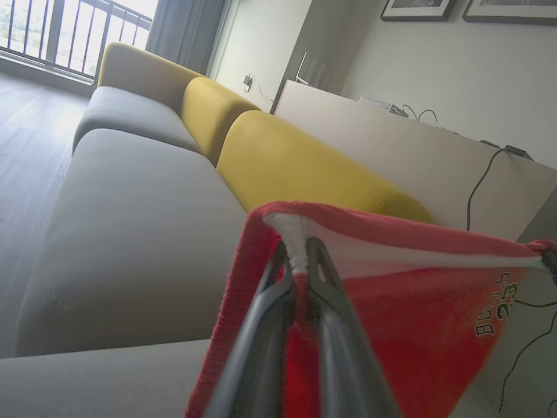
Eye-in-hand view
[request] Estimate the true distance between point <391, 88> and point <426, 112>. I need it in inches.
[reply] Approximately 10 inches.
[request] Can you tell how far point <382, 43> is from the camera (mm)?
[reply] Approximately 1464 millimeters.
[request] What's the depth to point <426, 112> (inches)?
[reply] Approximately 46 inches.
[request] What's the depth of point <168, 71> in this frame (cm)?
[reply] Approximately 216 centimeters.
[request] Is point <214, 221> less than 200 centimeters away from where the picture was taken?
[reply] Yes.
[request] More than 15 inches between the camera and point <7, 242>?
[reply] Yes.
